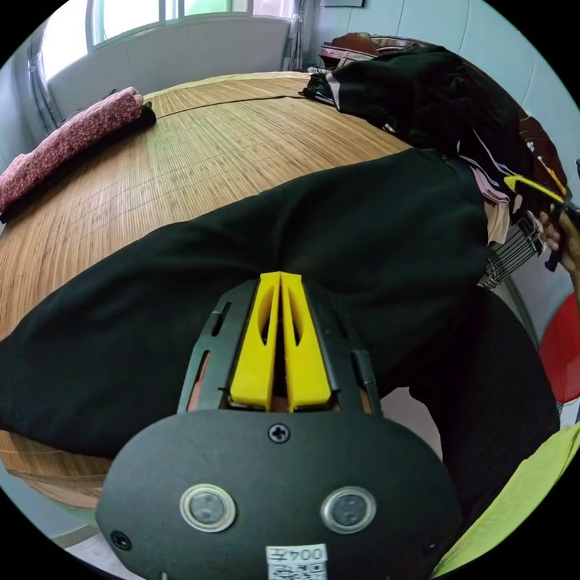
Query: Check: the spot at (254, 182) nearer than 120 millimetres to camera? Write 1 for yes and 0 for no.
Result: 0
Query: Check: the spot at (137, 172) nearer than 100 millimetres to camera? Write 1 for yes and 0 for no.
Result: 0
Query: Check: the spot at (180, 199) nearer than 100 millimetres to camera? Write 1 for yes and 0 for no.
Result: 0
Query: Check: the spot at (103, 273) nearer than 260 millimetres to camera? Write 1 for yes and 0 for no.
Result: 1
